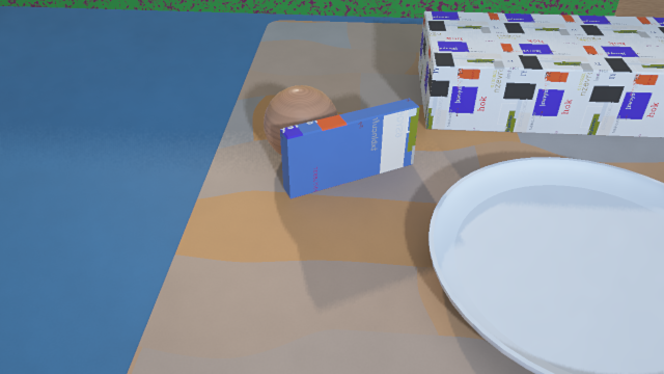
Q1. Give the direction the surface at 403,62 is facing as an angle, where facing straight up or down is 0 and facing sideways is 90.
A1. around 0 degrees

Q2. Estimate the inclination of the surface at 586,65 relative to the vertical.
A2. around 88 degrees

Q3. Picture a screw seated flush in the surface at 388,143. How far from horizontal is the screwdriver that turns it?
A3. around 0 degrees

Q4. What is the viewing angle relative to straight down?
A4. around 52 degrees

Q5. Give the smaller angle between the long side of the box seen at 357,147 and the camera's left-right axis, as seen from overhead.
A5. around 25 degrees

